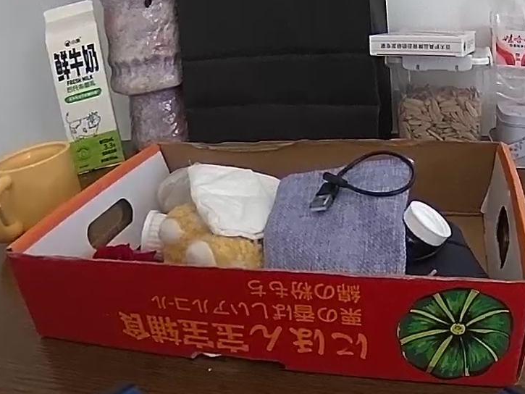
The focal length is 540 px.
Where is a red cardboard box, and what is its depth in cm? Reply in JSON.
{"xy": [317, 321], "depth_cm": 28.1}
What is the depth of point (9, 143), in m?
0.921
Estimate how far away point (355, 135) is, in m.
0.629
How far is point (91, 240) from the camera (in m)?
0.397
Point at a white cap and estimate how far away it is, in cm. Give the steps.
Location: (426, 224)
Endpoints: (406, 208), (446, 239)
Span in the image = √((446 − 406)² + (239 − 208)²) = 51 px
Real span ≈ 2.9 cm
Distance from the camera = focal length × real span / span in the image = 540 × 2.9 / 51 = 30.7 cm
